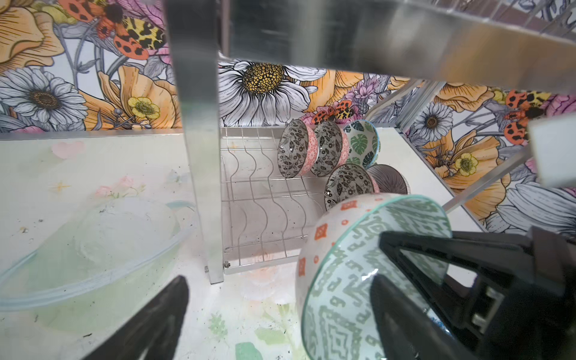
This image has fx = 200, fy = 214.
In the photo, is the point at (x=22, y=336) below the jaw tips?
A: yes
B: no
A

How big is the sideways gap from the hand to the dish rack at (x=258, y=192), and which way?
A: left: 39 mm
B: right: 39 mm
A

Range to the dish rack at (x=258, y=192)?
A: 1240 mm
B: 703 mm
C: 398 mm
C

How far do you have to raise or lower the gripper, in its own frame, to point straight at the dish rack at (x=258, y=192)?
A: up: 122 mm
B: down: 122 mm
B

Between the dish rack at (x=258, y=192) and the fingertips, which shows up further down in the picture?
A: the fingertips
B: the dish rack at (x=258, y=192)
A

